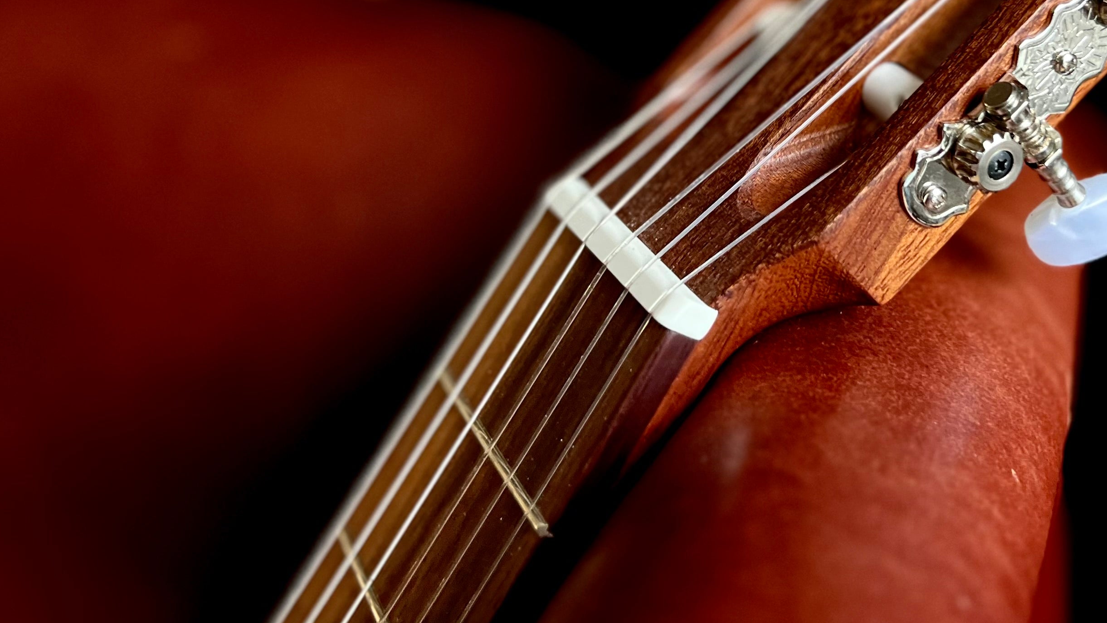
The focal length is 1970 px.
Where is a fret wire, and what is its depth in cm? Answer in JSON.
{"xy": [497, 460], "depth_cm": 37.9}
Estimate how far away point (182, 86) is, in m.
0.48
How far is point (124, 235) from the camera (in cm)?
47.0
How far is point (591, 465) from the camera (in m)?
0.35
